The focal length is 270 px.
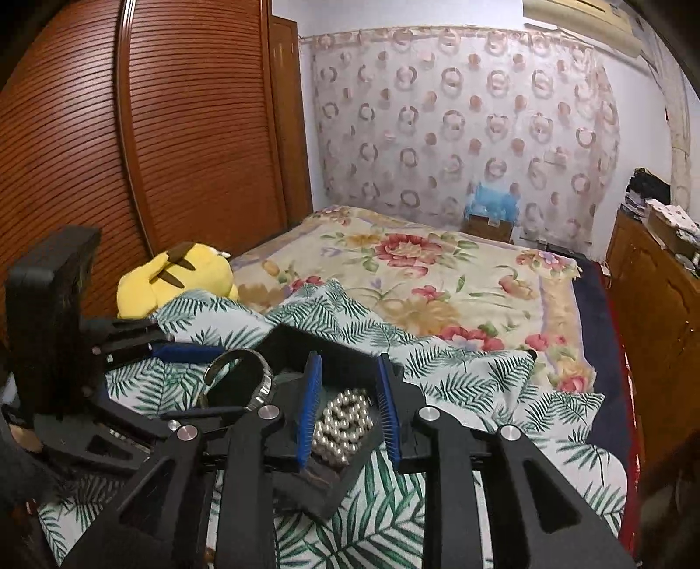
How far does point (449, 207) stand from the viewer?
180.4 centimetres

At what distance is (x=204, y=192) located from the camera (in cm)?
88.1

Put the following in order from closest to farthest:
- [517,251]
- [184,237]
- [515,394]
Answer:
[515,394] < [184,237] < [517,251]

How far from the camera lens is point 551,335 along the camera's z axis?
0.622 metres

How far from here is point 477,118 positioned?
1.353m

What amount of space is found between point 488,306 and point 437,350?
29.1 centimetres

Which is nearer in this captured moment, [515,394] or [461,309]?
[515,394]

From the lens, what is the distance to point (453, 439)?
0.215 feet

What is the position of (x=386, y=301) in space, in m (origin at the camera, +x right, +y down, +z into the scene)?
(0.112, 0.019, 0.794)

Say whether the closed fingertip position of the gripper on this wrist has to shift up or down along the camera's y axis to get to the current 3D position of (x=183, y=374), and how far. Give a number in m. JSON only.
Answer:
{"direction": "down", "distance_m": 0.060}

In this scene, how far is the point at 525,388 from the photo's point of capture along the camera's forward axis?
0.482 m

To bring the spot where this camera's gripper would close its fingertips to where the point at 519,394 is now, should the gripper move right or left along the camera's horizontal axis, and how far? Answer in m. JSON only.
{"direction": "right", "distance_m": 0.328}

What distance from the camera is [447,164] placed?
1644 millimetres

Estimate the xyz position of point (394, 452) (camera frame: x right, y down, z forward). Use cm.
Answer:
(1.3, 4.6, 6.9)

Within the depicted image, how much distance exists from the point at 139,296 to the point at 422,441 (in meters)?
0.706

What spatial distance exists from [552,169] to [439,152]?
81.5 centimetres

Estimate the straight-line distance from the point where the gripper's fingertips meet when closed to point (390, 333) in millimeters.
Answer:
569

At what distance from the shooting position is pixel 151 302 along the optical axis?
539mm

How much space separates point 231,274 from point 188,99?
699 millimetres

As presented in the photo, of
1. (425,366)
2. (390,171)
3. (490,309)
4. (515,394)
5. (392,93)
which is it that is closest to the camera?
(515,394)

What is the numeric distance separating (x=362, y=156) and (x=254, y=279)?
151.4cm

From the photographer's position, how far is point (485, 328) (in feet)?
2.217

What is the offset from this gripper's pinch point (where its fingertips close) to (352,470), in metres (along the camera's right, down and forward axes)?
(0.002, 0.081, 0.024)

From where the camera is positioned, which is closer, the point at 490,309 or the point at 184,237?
the point at 490,309

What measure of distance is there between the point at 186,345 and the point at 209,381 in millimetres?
38

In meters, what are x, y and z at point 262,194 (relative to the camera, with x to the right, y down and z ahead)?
(-0.405, -0.473, 1.158)
